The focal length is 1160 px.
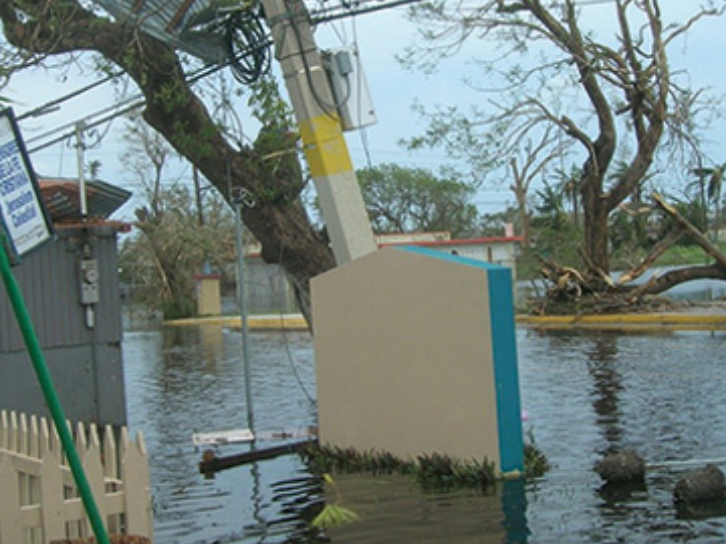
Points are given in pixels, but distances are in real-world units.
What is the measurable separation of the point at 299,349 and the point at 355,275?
647 inches

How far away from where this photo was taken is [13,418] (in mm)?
7629

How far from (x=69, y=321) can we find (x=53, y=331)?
0.23 m

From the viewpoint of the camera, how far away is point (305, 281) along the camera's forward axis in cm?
1438

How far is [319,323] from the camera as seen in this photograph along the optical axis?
1156cm

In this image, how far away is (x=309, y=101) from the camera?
11.4 metres

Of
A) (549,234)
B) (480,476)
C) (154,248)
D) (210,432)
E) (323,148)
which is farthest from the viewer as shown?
(154,248)

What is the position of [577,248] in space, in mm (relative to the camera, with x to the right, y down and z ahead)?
(5513, -598, 29701)

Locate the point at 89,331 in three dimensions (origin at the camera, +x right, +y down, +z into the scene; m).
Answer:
(-3.41, 0.74, 14.53)

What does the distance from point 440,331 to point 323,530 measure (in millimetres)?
2237

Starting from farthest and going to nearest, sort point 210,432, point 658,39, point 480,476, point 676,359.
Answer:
point 658,39 > point 676,359 > point 210,432 > point 480,476

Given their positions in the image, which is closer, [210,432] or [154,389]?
[210,432]

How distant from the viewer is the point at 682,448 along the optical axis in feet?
34.9

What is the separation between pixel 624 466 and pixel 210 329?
31869mm

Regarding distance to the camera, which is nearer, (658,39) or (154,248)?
(658,39)

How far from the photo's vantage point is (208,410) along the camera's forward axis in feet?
54.3

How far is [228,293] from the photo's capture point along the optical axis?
53621 mm

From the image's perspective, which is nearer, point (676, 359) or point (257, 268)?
point (676, 359)

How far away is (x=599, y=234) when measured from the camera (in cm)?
2920

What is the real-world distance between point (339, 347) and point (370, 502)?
2.23 m

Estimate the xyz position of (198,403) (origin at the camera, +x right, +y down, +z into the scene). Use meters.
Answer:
(-2.45, 1.97, 17.41)

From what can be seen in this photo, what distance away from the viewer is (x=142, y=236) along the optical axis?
49475 millimetres

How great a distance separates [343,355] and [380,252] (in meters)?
1.19
